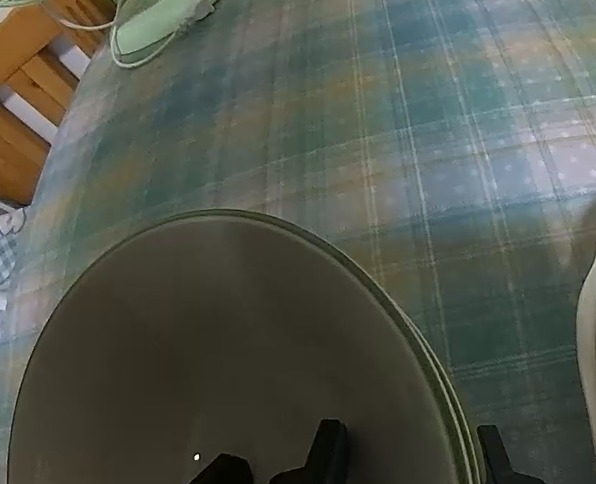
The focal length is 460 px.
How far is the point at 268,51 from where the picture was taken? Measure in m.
0.326m
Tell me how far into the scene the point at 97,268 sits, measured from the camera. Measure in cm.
11.5cm
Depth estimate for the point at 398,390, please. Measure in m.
0.071m
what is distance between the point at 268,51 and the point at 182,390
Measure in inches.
10.6in
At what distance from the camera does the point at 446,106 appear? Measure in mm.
234mm
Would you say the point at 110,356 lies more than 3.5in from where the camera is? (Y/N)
Y
